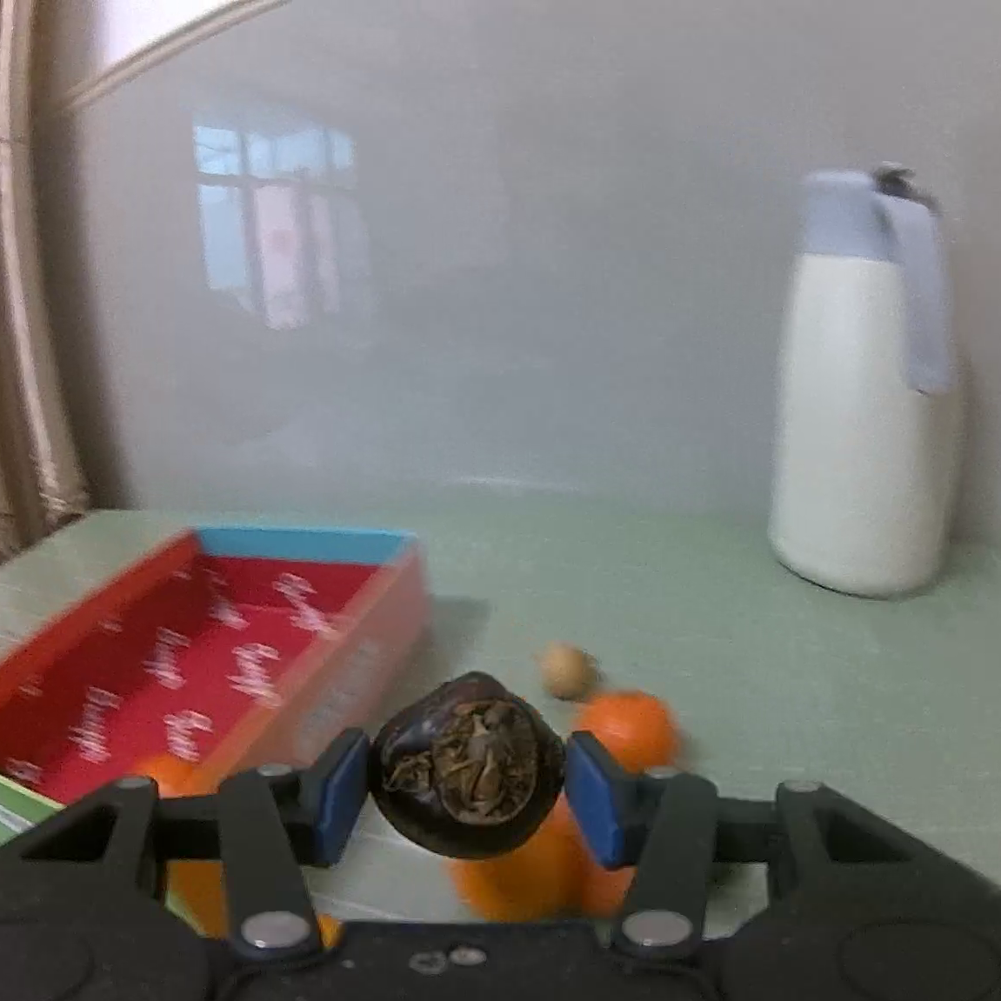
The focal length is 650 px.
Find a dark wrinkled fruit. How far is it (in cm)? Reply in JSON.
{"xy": [467, 767], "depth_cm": 12.9}
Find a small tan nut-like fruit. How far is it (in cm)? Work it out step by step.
Position in the image: (569, 673)
Edge pixels: (538, 658), (594, 686)
Size in the image = √((594 - 538)² + (686 - 658)²) = 63 px
Real size ≈ 3.0 cm
Distance = focal length · real size / size in the image = 650 · 3.0 / 63 = 31.0 cm
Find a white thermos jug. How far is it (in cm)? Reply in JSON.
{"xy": [868, 441], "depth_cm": 32.7}
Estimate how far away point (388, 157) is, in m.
0.468
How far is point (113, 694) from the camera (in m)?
0.339
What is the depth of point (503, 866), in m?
0.187
